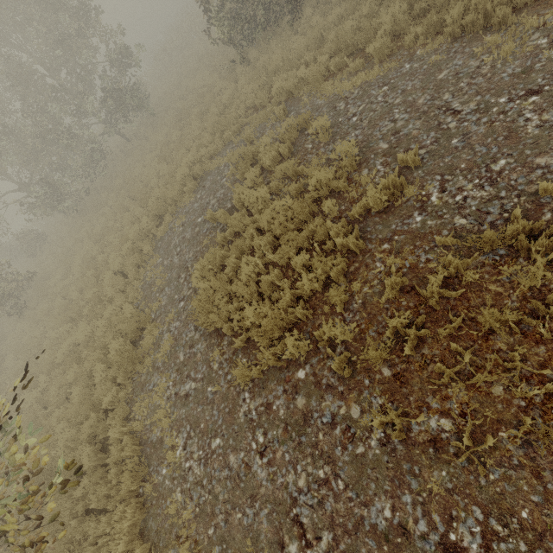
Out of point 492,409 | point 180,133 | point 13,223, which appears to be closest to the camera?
point 492,409

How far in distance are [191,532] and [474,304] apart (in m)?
5.87

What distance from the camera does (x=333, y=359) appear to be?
4.30 meters

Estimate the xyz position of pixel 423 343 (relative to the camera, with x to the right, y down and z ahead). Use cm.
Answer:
(216, 98, 405)

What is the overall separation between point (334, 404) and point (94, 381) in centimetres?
755

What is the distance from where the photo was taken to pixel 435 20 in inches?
272

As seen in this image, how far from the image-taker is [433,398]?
3.69 m

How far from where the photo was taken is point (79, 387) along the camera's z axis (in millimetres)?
8578

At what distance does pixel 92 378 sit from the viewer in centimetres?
886

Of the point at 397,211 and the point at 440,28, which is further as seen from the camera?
the point at 440,28

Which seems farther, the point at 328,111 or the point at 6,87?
the point at 6,87

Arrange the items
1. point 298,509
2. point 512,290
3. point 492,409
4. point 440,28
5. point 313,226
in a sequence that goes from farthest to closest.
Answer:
point 440,28 → point 313,226 → point 298,509 → point 512,290 → point 492,409

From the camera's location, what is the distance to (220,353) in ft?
20.7

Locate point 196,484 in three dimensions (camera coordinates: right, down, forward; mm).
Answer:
(-1485, 3861, 5137)

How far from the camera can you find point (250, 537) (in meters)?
4.20

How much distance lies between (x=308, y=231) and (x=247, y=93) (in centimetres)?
967

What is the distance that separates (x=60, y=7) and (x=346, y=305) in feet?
71.1

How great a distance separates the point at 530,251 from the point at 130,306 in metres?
10.3

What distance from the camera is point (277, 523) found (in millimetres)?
4070

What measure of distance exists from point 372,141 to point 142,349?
27.5 ft

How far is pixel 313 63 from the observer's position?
30.7 feet

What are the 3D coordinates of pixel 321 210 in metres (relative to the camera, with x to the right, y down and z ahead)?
(1.08, -1.57, 6.57)
